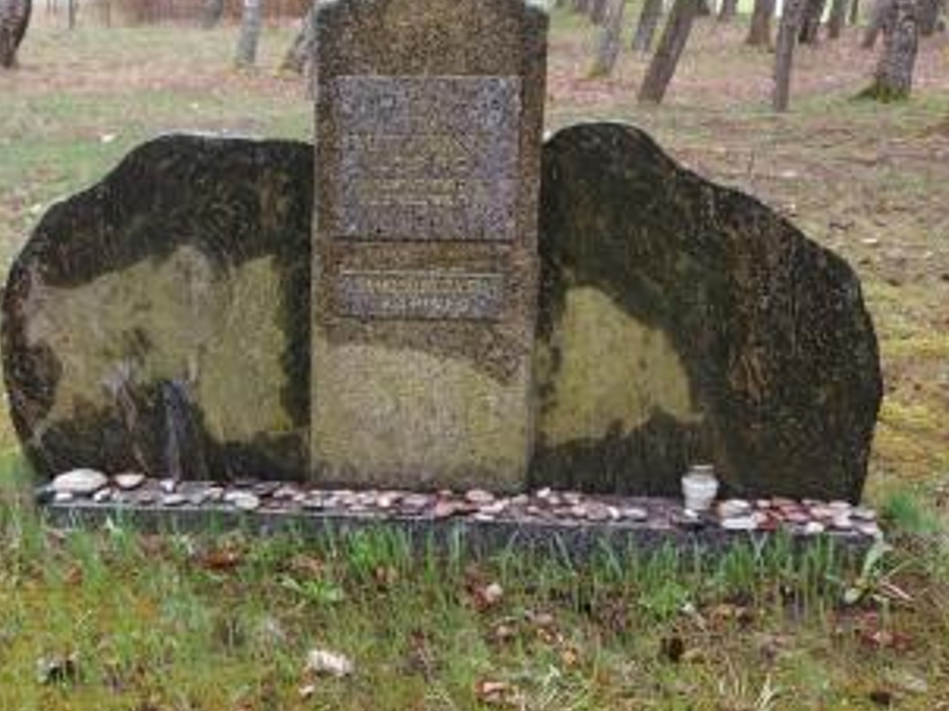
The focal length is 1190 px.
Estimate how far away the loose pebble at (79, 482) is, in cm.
419.5
